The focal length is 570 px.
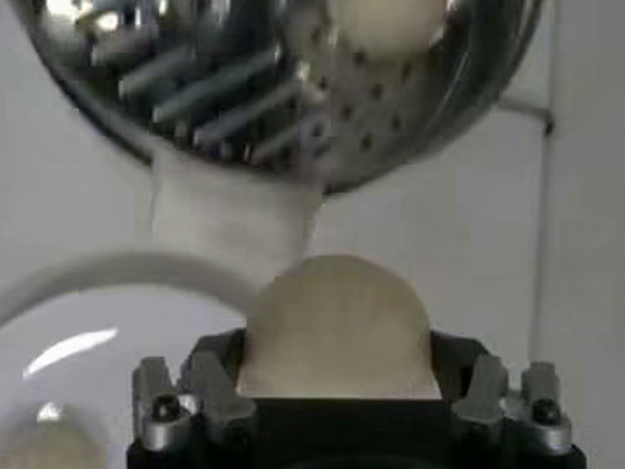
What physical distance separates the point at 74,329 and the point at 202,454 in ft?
1.081

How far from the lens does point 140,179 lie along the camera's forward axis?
467 mm

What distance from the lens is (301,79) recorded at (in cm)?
34.5

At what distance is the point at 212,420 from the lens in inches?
5.91

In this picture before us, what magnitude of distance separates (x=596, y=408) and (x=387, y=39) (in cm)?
34.4

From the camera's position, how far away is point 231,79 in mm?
335

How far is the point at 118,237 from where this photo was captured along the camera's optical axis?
46.1 cm

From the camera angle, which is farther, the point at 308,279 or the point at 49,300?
the point at 49,300

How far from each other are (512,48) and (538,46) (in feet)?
0.998

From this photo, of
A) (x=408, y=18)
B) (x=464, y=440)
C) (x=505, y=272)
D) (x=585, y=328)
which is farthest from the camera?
(x=505, y=272)

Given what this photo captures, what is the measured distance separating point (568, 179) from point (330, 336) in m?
0.405

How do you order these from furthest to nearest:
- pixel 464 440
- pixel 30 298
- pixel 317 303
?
pixel 30 298, pixel 317 303, pixel 464 440

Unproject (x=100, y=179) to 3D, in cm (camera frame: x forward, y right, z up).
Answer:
(45.8, -17.1, 4.5)

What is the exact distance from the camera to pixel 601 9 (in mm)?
520

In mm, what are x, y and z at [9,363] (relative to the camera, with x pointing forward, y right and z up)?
(422, -222, -94)

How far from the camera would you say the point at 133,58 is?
1.057 ft

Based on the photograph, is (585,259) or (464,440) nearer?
(464,440)

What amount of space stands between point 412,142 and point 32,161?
0.310m

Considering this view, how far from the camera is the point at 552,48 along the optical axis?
0.569 meters

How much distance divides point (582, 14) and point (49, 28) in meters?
0.482

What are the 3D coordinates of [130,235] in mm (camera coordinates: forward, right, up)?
(463, -147, 0)

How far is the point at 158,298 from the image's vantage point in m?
0.444

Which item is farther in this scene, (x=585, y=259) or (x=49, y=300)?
(x=585, y=259)
